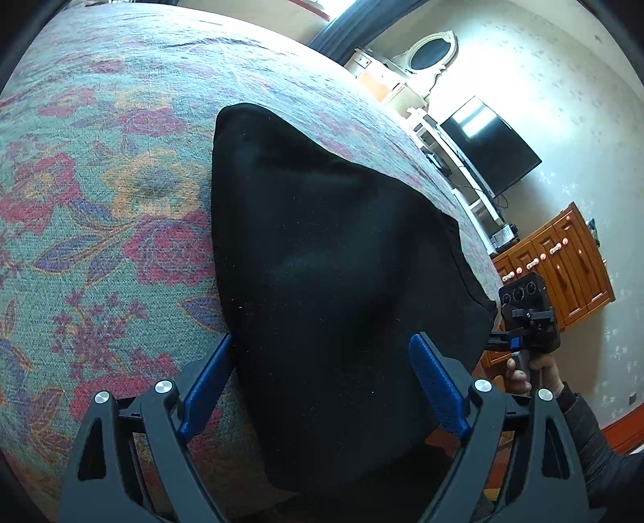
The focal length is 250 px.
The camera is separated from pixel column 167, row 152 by 13.7 cm.
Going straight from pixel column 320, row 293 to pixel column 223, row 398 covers 6.8 cm.
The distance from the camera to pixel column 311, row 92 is 42.2 cm.
